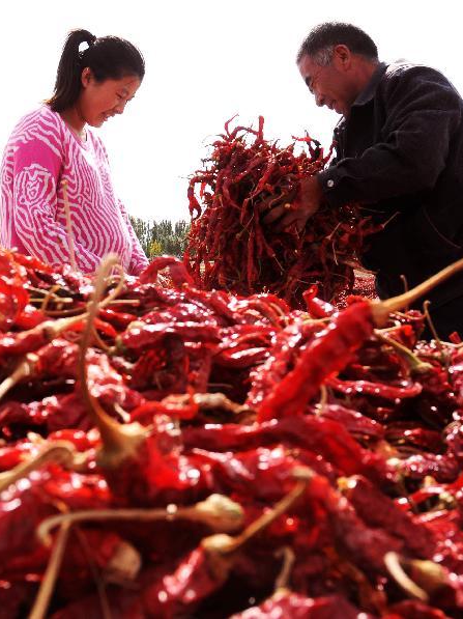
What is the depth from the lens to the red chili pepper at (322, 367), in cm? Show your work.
Edge pixels: (371, 303), (260, 421)
True size parallel to the image plane ≈ 33.9 cm
Size in pixels = sqrt((371 - 260)^2 + (421 - 303)^2) = 162 px
Focal length ≈ 660 px
Distance from the camera = focal length * true size / size in pixels = 660 * 33.9 / 162 = 138.1 cm
